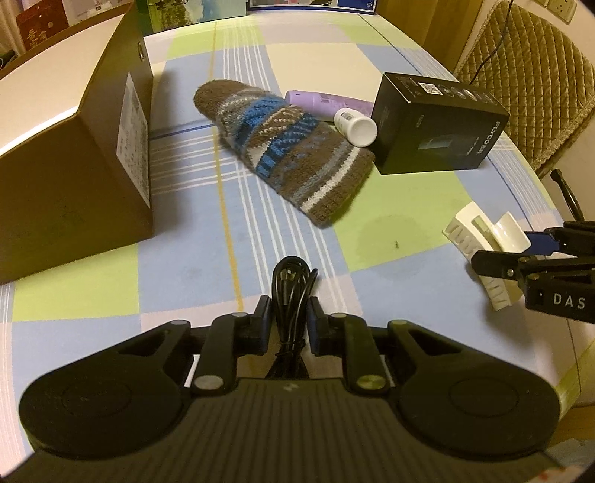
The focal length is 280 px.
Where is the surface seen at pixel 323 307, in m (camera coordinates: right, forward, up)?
(0.021, 0.174, -0.046)

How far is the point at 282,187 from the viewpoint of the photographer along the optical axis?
20.2cm

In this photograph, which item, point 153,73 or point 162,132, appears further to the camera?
point 153,73

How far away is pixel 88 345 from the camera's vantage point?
0.15 meters

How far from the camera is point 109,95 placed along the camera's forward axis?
12.7cm

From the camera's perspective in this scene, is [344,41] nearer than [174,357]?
No

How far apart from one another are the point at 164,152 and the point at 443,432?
270 mm

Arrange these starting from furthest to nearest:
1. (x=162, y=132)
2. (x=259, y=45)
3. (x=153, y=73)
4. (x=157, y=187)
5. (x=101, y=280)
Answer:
(x=259, y=45) > (x=153, y=73) > (x=162, y=132) > (x=157, y=187) > (x=101, y=280)

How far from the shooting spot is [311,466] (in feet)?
0.12

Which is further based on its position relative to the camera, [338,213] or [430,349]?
[338,213]

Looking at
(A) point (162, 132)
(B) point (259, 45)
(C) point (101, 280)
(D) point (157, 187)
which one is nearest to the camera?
(C) point (101, 280)

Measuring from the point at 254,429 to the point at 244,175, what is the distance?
0.656ft

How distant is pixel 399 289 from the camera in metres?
0.18

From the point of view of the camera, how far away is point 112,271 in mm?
174

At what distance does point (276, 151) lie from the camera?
0.19m

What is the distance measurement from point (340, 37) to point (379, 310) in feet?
1.40

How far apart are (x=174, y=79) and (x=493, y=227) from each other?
0.38m

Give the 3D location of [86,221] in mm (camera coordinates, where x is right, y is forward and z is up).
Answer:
(-134, 145, 9)

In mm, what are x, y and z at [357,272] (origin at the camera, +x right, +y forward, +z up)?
(46, 187, -26)

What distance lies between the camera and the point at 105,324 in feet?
0.51

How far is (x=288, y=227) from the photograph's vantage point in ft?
0.66

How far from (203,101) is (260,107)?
4.5cm

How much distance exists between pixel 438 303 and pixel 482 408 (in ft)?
0.49
